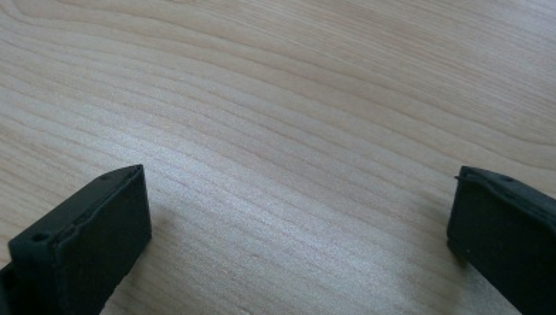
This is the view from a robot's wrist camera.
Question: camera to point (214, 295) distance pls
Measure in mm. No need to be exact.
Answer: 92 mm

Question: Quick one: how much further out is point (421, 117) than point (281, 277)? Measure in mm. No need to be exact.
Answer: 25 mm

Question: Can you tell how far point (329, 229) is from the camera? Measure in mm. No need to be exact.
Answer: 101 mm

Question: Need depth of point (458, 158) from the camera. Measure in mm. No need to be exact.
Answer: 112 mm

